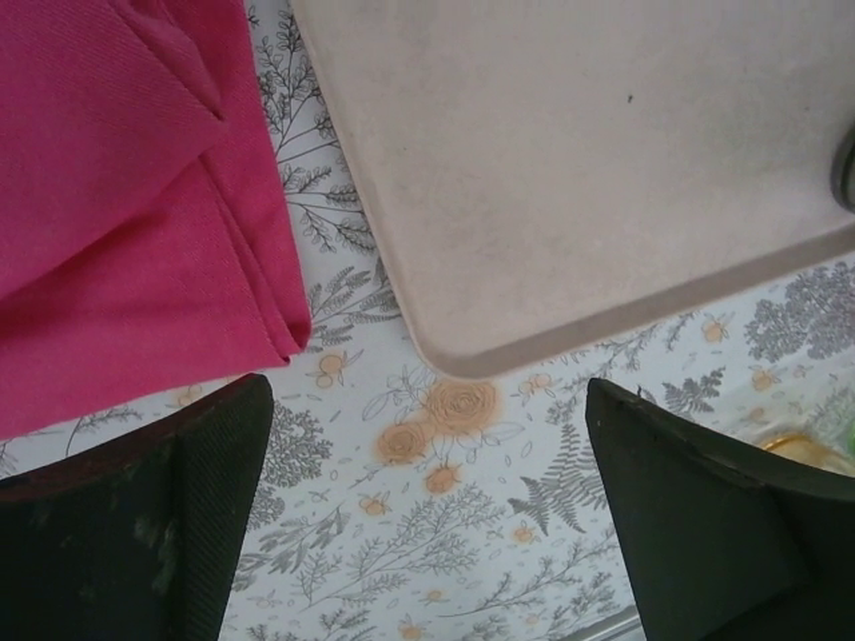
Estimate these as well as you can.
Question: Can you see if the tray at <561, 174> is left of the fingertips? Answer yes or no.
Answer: no

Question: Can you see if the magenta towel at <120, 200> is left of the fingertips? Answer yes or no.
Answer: yes

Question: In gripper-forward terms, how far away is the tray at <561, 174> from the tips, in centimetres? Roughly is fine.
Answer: 13 centimetres

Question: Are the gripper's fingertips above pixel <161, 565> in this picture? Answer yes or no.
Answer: yes

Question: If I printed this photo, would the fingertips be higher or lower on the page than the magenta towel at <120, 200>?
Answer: lower

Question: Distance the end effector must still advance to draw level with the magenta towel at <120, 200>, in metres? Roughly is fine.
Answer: 0.07 metres

